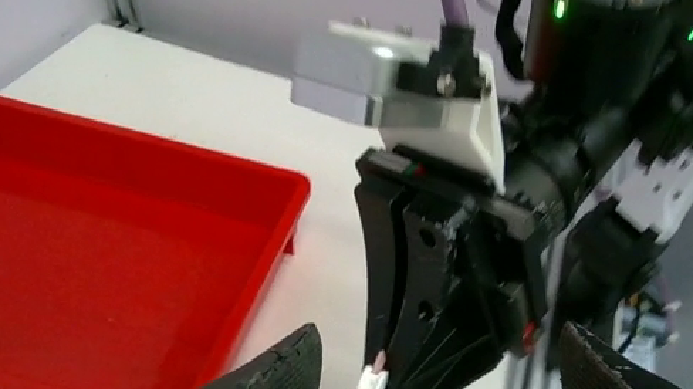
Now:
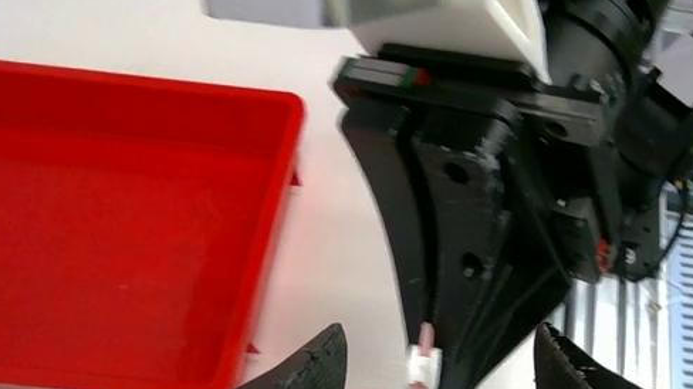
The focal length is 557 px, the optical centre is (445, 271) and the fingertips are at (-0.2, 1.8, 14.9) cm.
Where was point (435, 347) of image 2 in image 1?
[384, 370]
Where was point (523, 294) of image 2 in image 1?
[462, 350]
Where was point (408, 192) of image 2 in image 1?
[392, 246]
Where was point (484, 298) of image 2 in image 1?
[430, 341]
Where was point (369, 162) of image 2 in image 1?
[368, 219]
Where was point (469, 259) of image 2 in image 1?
[424, 305]
